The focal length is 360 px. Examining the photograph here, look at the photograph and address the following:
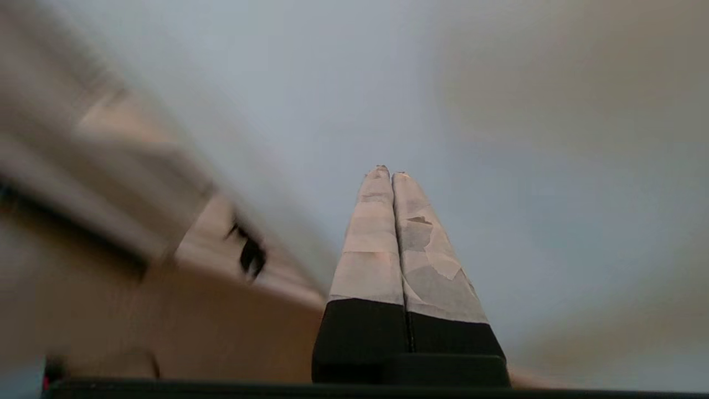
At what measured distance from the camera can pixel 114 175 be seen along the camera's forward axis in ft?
2.893

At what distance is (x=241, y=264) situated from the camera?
106.0 cm

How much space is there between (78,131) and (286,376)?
2.515 feet

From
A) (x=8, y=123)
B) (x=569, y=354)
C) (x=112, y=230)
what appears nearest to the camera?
(x=569, y=354)

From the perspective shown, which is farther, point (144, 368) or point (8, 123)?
point (144, 368)

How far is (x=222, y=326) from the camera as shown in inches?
41.68

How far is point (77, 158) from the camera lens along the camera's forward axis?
0.803 metres

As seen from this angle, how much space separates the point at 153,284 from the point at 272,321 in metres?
0.461

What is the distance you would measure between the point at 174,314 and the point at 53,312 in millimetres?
469

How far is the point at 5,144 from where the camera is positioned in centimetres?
68.2

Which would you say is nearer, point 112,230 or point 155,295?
point 112,230

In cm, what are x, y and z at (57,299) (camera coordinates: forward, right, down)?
(121.9, -104.5, 34.0)

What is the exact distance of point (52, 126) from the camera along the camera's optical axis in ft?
2.423

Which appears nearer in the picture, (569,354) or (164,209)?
(569,354)

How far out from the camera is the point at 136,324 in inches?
43.80

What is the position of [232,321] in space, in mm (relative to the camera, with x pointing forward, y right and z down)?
(1059, -376, 359)

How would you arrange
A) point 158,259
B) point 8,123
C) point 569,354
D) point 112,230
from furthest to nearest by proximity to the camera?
point 158,259
point 112,230
point 8,123
point 569,354

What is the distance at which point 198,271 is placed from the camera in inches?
45.59

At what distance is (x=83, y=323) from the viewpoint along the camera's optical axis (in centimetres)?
115.0

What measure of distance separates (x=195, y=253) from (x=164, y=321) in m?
0.226

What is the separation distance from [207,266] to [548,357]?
0.936 m

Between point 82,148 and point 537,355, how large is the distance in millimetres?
1015

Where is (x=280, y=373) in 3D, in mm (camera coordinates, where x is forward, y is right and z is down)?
(956, -212, 465)
